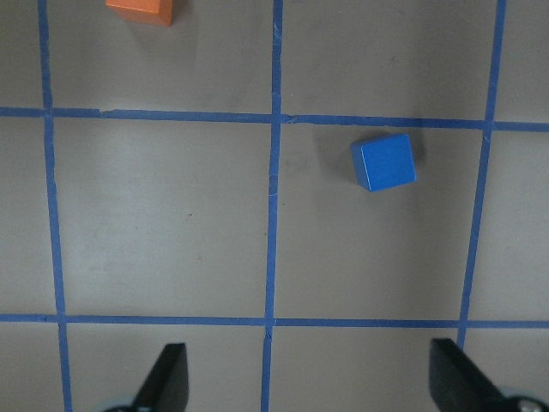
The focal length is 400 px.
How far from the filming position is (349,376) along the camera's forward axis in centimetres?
49.6

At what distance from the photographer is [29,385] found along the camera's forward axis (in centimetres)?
48.5

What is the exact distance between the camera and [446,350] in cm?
13.3

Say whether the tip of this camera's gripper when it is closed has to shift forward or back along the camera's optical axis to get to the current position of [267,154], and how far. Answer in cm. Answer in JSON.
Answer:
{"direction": "forward", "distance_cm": 28.2}

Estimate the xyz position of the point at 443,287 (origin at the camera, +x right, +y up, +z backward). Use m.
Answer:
(0.201, -0.098, -0.478)

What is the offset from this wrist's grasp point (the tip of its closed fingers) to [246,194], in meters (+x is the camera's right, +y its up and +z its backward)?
(-0.045, 0.071, -0.290)

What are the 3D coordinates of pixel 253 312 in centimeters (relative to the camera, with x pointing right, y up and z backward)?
(-2.7, -12.7, -47.6)

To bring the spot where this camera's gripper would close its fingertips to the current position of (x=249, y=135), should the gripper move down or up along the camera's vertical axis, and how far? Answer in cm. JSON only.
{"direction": "up", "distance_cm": 13.5}

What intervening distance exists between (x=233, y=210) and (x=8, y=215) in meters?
0.253

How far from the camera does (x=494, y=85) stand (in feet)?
1.431

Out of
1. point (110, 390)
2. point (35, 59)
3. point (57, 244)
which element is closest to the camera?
point (35, 59)

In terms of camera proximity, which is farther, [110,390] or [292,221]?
[110,390]

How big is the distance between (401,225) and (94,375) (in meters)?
0.410

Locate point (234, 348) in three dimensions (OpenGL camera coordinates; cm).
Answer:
(-5.1, -17.2, -48.4)

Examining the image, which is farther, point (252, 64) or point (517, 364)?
point (517, 364)

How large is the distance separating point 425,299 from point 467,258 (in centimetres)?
6.9

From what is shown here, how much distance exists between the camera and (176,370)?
130 millimetres

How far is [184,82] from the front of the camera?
42.6 centimetres

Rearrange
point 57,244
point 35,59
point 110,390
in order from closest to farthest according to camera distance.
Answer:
1. point 35,59
2. point 57,244
3. point 110,390

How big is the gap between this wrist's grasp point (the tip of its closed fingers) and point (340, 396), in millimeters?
392

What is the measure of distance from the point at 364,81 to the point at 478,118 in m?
0.134

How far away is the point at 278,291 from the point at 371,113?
22.9 cm

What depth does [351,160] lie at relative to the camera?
0.446 metres

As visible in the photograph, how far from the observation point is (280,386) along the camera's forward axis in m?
0.495

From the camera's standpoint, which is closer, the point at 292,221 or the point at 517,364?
the point at 292,221

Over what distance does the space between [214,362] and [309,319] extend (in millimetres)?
128

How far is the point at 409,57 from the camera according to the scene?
42.8 centimetres
